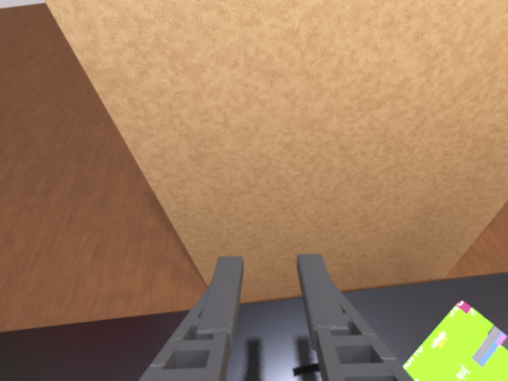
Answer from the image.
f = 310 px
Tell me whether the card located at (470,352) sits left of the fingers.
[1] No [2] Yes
[1] No
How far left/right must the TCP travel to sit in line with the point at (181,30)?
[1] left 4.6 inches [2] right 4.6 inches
[1] left 4.6 inches
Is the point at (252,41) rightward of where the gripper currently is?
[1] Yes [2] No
[2] No
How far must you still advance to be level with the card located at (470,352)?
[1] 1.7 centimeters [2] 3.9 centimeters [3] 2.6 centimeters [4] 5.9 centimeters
[4] 5.9 centimeters
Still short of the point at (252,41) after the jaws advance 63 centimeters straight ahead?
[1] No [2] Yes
[1] No
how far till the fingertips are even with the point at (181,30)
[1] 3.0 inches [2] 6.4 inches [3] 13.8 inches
[3] 13.8 inches
